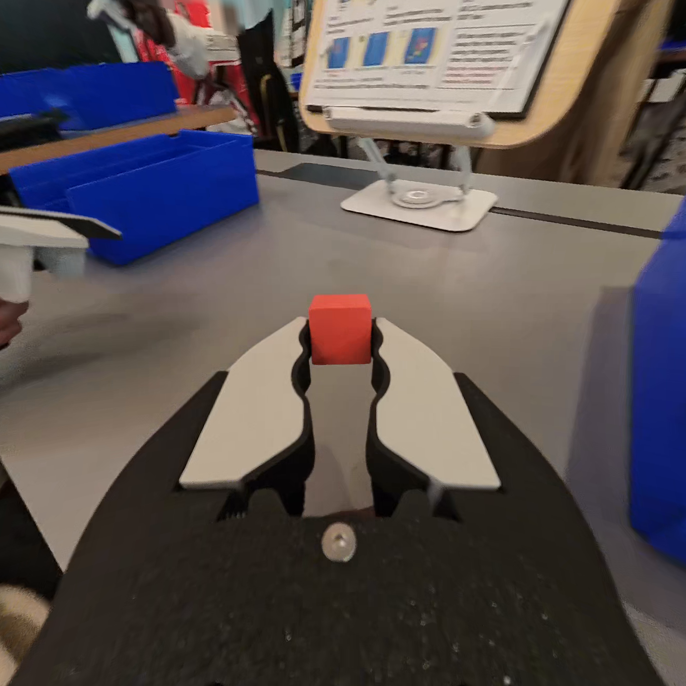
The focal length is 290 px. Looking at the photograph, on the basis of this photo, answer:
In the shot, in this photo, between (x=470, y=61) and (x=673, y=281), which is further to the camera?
(x=470, y=61)

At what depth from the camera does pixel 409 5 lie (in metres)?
0.321

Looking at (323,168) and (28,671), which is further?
(323,168)

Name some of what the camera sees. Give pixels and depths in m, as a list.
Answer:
- grey bench (482,282): 0.320 m
- printed board (427,55): 0.321 m
- white stand (419,202): 0.466 m
- blue box (159,200): 0.391 m
- red cube (340,330): 0.118 m

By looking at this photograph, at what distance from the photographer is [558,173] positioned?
1379 mm

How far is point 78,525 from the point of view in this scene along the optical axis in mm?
173

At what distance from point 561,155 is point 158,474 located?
1897 mm

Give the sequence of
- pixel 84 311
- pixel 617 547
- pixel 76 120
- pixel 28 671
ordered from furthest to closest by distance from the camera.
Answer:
pixel 76 120 → pixel 84 311 → pixel 617 547 → pixel 28 671

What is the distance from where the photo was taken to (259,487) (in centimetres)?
6.4

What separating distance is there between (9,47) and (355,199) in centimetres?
400.1

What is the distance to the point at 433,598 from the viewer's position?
0.141 feet

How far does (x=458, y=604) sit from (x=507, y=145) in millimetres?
392

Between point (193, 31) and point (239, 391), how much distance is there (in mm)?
1107

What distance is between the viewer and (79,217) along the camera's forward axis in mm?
247

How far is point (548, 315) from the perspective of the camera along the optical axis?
0.904 feet

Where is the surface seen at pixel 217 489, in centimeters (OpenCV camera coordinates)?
(-2.7, 3.1, 6.2)

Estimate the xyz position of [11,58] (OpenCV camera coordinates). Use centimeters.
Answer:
(-277.5, -238.1, 240.8)

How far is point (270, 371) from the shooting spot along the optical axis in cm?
9.4
